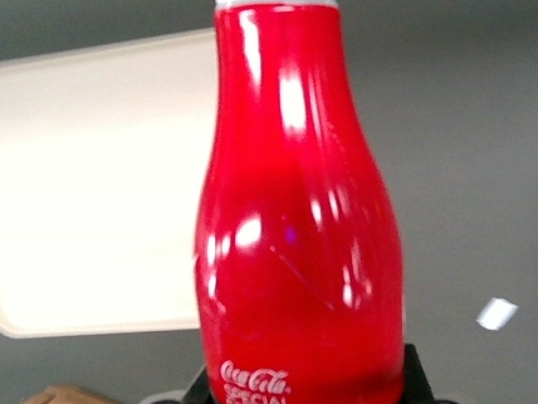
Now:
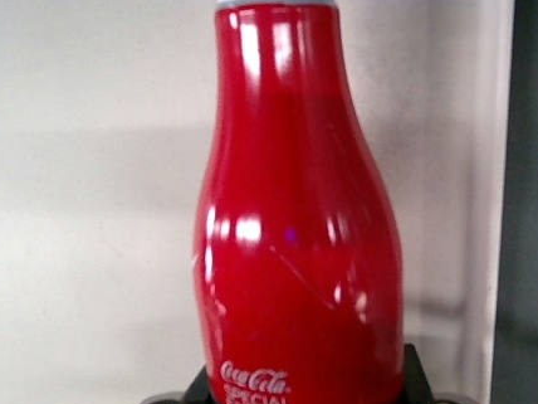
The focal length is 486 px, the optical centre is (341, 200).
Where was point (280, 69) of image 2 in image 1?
moved
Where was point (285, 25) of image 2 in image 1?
moved
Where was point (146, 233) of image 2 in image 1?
[189, 182]
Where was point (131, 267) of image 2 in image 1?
[183, 199]
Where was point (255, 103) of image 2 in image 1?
moved
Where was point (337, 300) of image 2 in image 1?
moved
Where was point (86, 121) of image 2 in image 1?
[158, 137]
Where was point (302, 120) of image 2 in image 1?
moved
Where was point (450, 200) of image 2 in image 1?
hidden
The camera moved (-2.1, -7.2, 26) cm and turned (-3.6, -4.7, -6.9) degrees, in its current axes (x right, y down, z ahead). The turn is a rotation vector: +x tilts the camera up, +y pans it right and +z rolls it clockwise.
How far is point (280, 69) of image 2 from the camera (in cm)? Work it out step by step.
In image 1: it moved, so can't triangulate
Depth ≈ 9.0 cm
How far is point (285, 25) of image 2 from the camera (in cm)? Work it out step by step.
In image 1: it moved, so can't triangulate
Depth ≈ 8.9 cm
